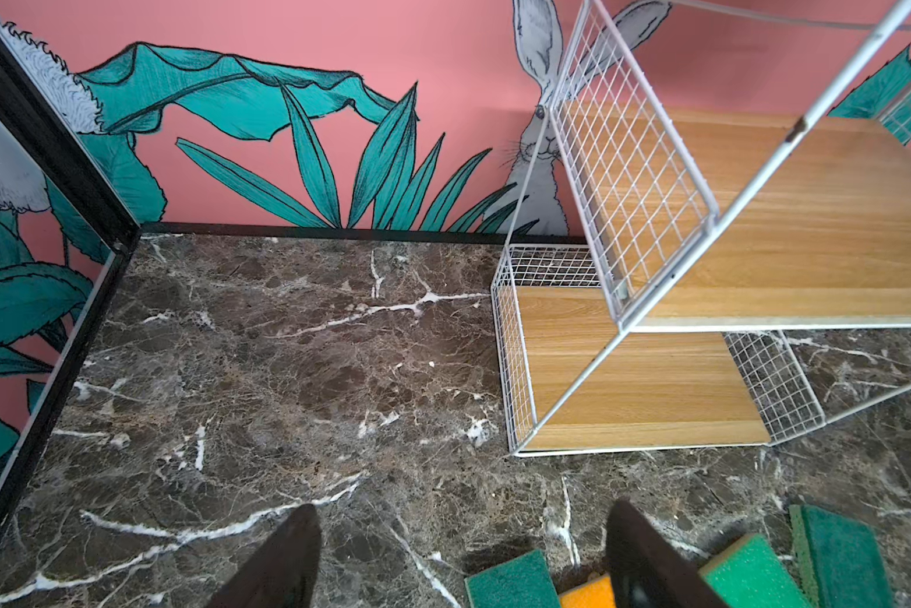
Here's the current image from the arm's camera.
If a banner gradually covered the image from the bottom up, which of the drawn rabbit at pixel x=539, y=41 or the table green sponge at pixel x=745, y=573 would be hidden first?
A) the drawn rabbit
B) the table green sponge
B
Should someone who says the table green sponge at pixel x=745, y=573 appears right of the gripper in the wrist camera view be corrected?
A) no
B) yes
A
If someone named the wrong side of the table green sponge at pixel x=745, y=573 for the drawn rabbit from the camera's view, which side would a correction say: left or right?
A) left
B) right
A
Which direction, right or left, do you sweep the drawn rabbit to get it closer to the gripper, as the camera sees it?
A) left
B) right
A
If the gripper's lateral error is its position minus the orange sponge at pixel x=585, y=603's, with leftward positive in the camera view, is that error positive or negative?
A) positive
B) negative
A
